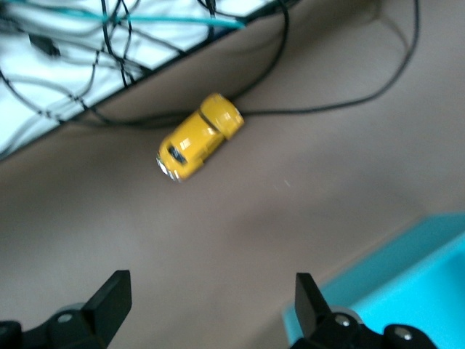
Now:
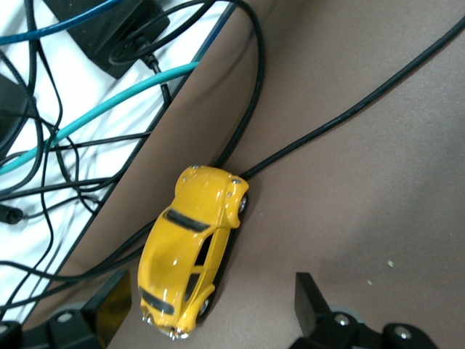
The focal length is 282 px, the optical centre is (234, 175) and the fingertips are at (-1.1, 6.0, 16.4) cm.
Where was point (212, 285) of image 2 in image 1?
[202, 162]
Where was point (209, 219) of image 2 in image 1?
[220, 128]
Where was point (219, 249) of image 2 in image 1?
[216, 145]
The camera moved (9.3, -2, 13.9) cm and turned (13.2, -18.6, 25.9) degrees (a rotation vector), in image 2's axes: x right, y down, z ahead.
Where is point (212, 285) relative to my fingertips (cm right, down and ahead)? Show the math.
Match in image 1: (202, 162)
Lens distortion: small
Corrected for the turn = (202, 162) rotated by (-13.2, 18.6, -25.9) degrees = (305, 221)
Shift in x = 305 - 212 = 93 px
Pixels from centre = 305 - 234 = 71 px
Depth = (focal length * move right - pixels from centre * move ahead) / shift = (282 * 9.3 - 71 * 13.9) / 93 = (2622.6 - 986.9) / 93 = 1635.7 / 93 = 17.6 cm
Right of the camera = (x - centre x) * depth / focal length = (212 - 234) * 17.6 / 282 = -1.4 cm
Down from the camera = (y - centre y) * depth / focal length = (285 - 175) * 17.6 / 282 = 6.9 cm
Offset = (right, down, depth) - fingertips = (-1.4, 6.9, 17.6) - (-1.1, 6.0, 16.4) = (-0.3, 0.9, 1.2) cm
Is that point where the fingertips would close? maybe
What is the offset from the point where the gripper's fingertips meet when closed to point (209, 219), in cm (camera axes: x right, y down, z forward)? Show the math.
Match in image 1: (220, 128)
Lens distortion: small
Corrected for the turn = (220, 128) rotated by (-13.2, 18.6, -25.9) degrees = (305, 181)
Shift in x = 305 - 209 = 96 px
Pixels from centre = 305 - 234 = 71 px
Depth = (focal length * move right - pixels from centre * move ahead) / shift = (282 * 9.3 - 71 * 13.9) / 96 = (2622.6 - 986.9) / 96 = 1635.7 / 96 = 17.0 cm
Right of the camera = (x - centre x) * depth / focal length = (209 - 234) * 17.0 / 282 = -1.5 cm
Down from the camera = (y - centre y) * depth / focal length = (219 - 175) * 17.0 / 282 = 2.7 cm
Offset = (right, down, depth) - fingertips = (-1.5, 2.7, 17.0) - (-1.1, 6.0, 16.4) = (-0.4, -3.3, 0.6) cm
Is that point where the fingertips would close? no
